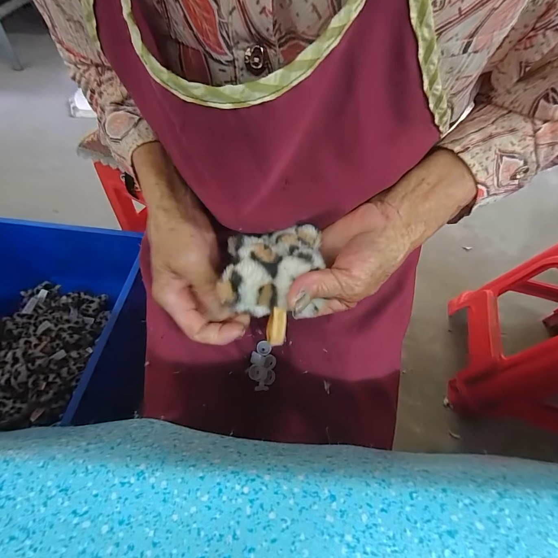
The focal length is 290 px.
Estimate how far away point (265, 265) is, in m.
0.22
